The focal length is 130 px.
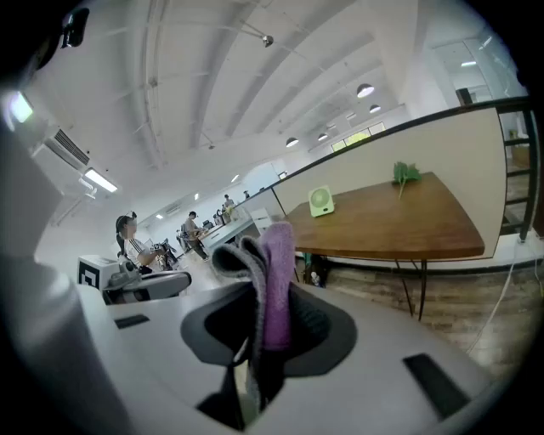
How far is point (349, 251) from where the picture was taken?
1.152ft

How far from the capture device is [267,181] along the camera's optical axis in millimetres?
5291

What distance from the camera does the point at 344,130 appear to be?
4.623 metres

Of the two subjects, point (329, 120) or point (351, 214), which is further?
point (329, 120)

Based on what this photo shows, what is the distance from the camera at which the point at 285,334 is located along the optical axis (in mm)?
80

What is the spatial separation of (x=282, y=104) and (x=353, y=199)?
4.707 meters

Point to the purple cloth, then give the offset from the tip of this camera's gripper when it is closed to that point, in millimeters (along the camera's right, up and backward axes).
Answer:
[276,273], offset (9, 9, 9)

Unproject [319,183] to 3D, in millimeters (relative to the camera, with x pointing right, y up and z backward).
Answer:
(354, 268, -945)

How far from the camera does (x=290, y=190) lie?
1197 mm

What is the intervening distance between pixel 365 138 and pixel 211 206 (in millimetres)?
5427

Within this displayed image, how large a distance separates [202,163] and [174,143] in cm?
115.4

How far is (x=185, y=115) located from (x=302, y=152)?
15.930ft

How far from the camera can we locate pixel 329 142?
5.363m

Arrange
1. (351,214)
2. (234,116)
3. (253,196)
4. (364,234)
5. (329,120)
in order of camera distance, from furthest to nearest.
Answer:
(329,120)
(234,116)
(253,196)
(351,214)
(364,234)

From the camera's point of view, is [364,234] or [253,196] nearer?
[364,234]

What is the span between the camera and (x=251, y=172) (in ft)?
16.922

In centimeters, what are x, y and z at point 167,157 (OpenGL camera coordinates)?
(-343.2, 193.8, -320.5)

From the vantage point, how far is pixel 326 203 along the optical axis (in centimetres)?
66.0
